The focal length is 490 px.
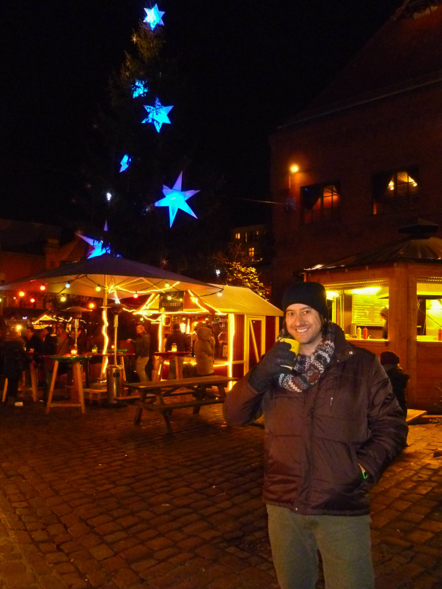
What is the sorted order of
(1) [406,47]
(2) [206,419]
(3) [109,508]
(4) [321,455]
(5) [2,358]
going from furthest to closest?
(1) [406,47], (5) [2,358], (2) [206,419], (3) [109,508], (4) [321,455]

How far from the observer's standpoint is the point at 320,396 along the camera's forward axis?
234 cm

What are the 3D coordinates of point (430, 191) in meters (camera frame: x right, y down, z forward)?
(6.89, -3.39, 16.03)

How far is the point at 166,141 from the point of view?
20141 millimetres

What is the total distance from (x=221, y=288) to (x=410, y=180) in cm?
887

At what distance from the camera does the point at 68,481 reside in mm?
5645

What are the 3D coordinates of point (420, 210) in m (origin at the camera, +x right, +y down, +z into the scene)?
(6.64, -2.80, 16.20)

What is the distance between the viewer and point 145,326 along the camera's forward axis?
18359 mm

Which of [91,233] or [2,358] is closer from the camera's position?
[2,358]

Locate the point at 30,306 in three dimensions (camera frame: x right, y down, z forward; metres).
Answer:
(-13.32, 0.83, 34.19)

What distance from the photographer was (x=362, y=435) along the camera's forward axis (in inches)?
91.4

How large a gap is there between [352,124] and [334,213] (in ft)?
10.7

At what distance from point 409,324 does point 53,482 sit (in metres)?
7.41

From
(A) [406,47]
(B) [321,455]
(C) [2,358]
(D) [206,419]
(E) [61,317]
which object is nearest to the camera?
(B) [321,455]

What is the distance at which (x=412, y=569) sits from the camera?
11.9 ft

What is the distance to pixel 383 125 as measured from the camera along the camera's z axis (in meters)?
17.2

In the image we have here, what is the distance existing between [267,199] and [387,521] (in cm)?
2604

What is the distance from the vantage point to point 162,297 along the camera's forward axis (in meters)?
12.3

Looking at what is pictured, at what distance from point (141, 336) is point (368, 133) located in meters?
11.1

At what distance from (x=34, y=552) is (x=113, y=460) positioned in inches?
101

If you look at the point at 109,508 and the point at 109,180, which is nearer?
the point at 109,508

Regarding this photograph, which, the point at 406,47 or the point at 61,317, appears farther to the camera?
the point at 61,317

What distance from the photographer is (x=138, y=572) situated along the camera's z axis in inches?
142
